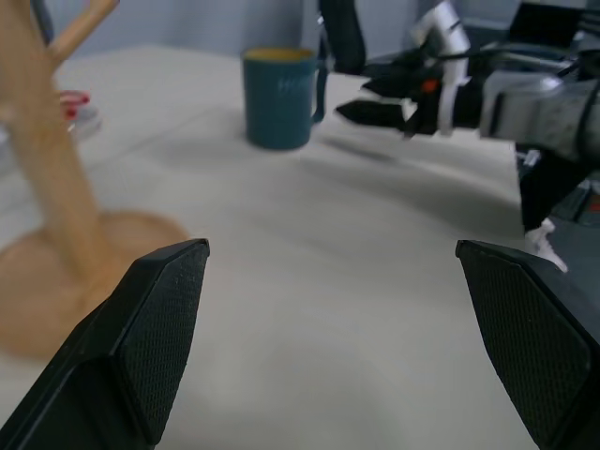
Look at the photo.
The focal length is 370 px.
Q: The spot at pixel (537, 106) and the spot at pixel (503, 274): distance, in cm? Digits only.
A: 28.6
Q: If I'm looking through this camera, how far away is the spot at pixel (567, 112), in cm? Digits only.
A: 28.5
Q: Can you tell how far the spot at pixel (357, 152) is from the camera, in cm? Digits only.
A: 42.4
Q: How much distance separates the camera from the spot at pixel (538, 324), in cm? Digits only.
A: 6.8
